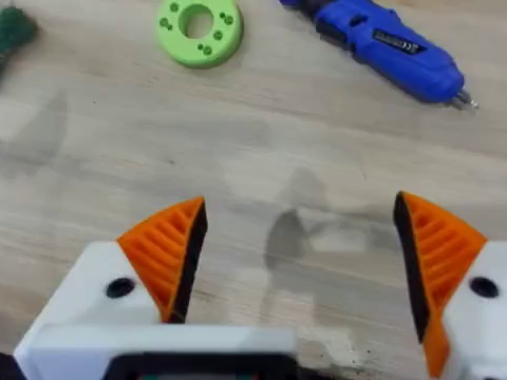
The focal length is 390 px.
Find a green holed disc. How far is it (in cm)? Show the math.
Position in the image: (203, 52)
Edges: (157, 33), (241, 33)
Size in pixels = 241 - 157 = 84 px
Actual size ≈ 8.7 cm
Distance from the camera = focal length * actual size / size in pixels = 390 * 8.7 / 84 = 40.4 cm
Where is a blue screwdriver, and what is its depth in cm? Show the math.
Position in the image: (360, 25)
Edges: (370, 65), (400, 21)
Size in pixels = sqrt((400 - 370)^2 + (65 - 21)^2) = 53 px
Actual size ≈ 4.8 cm
Distance from the camera = focal length * actual size / size in pixels = 390 * 4.8 / 53 = 35.3 cm
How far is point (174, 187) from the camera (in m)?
0.412
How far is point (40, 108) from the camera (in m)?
0.432
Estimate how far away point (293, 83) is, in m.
0.408
